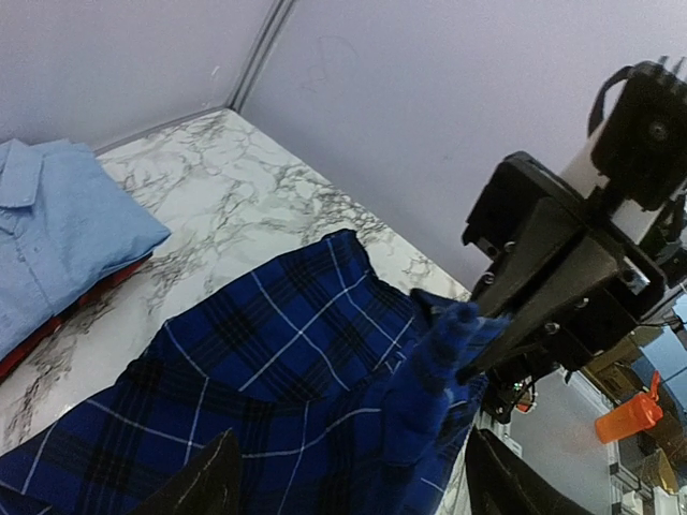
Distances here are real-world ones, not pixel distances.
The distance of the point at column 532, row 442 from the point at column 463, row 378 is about 600 mm.
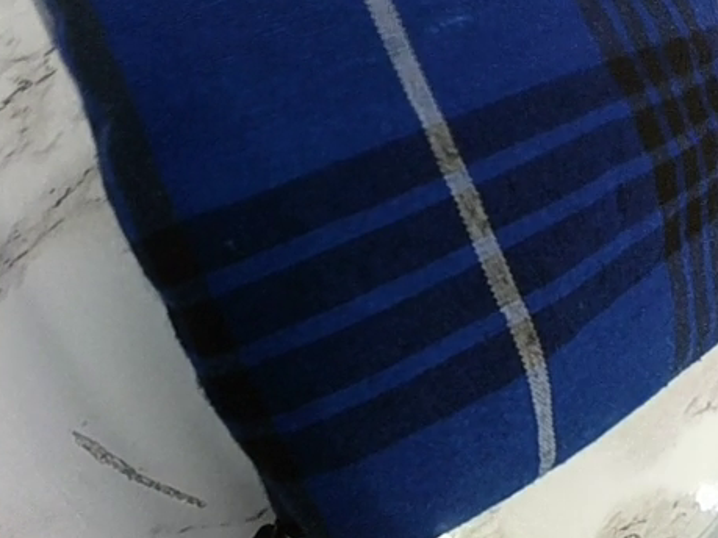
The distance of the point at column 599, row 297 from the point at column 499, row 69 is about 39 mm.
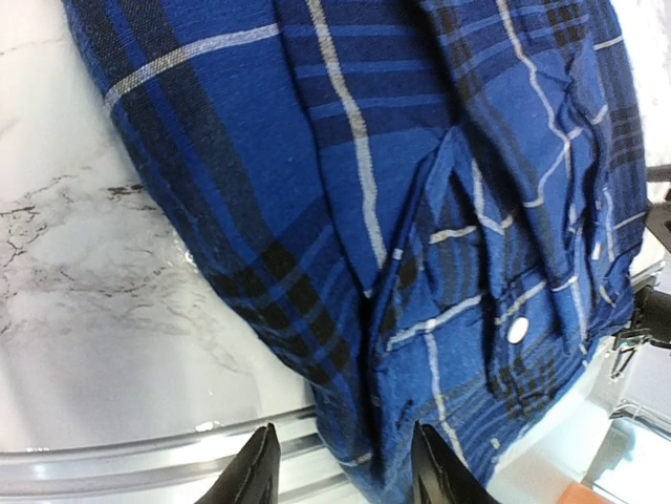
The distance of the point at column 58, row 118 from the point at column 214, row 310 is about 63 mm.
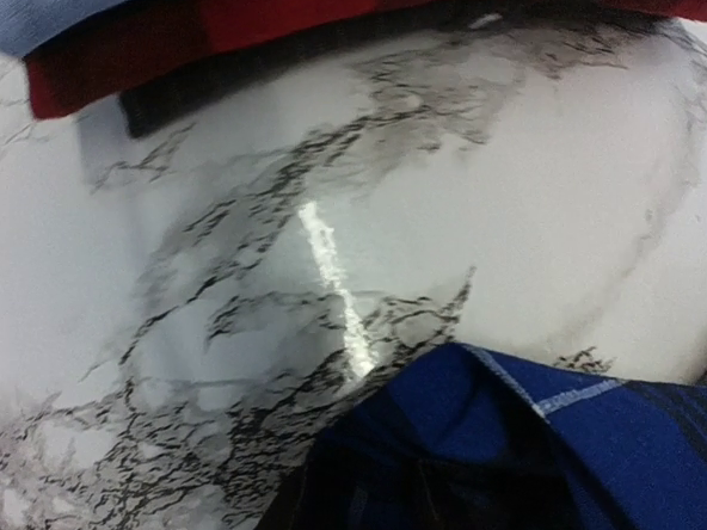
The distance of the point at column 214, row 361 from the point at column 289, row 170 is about 55 mm.
